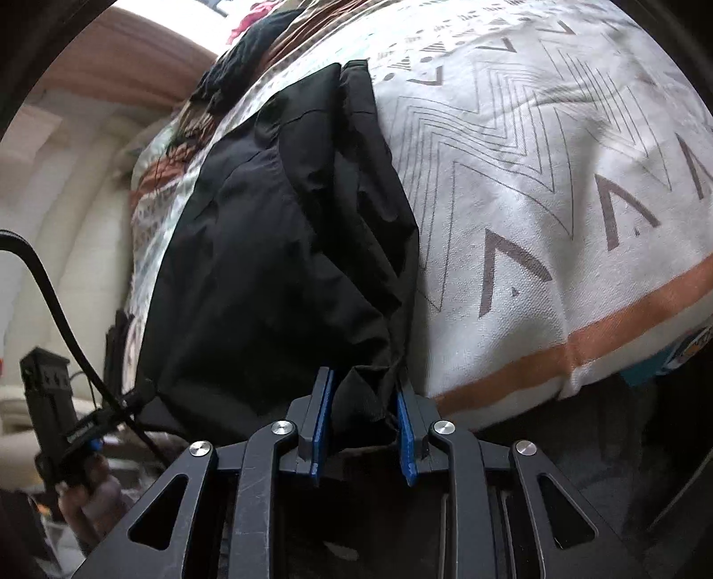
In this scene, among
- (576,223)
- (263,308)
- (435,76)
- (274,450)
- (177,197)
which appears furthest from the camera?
(177,197)

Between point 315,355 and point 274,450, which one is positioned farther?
point 315,355

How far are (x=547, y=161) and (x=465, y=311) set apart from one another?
94 mm

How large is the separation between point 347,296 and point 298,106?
0.160m

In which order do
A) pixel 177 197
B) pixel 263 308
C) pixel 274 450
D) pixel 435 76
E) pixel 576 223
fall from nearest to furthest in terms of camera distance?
pixel 274 450 < pixel 576 223 < pixel 263 308 < pixel 435 76 < pixel 177 197

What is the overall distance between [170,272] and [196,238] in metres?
0.048

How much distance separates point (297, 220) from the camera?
0.137 metres

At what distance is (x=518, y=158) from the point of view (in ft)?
0.376

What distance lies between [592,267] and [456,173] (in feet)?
0.305

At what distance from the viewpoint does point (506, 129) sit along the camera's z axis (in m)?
0.122

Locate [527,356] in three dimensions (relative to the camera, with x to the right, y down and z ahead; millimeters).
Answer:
(70, 21, 98)

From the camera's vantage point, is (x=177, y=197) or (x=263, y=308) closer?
(x=263, y=308)

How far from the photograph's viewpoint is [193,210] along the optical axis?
226 millimetres

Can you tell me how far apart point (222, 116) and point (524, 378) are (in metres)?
1.026

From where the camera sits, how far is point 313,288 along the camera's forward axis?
0.420 feet

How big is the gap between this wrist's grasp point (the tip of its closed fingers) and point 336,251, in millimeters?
66

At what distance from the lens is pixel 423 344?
128mm

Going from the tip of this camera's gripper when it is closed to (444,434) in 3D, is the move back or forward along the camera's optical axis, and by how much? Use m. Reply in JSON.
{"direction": "back", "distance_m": 0.054}

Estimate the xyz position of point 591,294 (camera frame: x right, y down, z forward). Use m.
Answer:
(0.096, -0.005, 0.084)

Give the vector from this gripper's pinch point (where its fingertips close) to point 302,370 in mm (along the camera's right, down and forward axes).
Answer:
(-31, -3, 9)

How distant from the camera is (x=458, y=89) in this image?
0.152m

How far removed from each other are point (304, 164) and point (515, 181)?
0.119 meters

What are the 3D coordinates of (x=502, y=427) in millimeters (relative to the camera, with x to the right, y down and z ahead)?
(69, 59, 111)

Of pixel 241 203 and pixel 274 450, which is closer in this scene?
pixel 274 450

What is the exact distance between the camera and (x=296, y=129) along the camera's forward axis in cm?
15.6

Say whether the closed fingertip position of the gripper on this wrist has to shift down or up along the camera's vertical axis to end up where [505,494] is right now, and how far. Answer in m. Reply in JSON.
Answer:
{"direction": "down", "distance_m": 0.019}

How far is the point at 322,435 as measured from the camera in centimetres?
8.1
